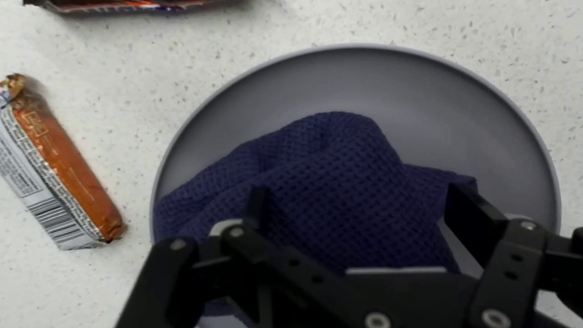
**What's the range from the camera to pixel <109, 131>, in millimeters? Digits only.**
218

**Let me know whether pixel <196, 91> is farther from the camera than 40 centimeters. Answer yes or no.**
No.

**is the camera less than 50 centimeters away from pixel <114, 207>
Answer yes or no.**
Yes.

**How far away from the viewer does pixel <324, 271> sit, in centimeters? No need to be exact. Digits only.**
9

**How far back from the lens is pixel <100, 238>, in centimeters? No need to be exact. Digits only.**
22

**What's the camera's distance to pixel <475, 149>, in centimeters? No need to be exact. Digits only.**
20

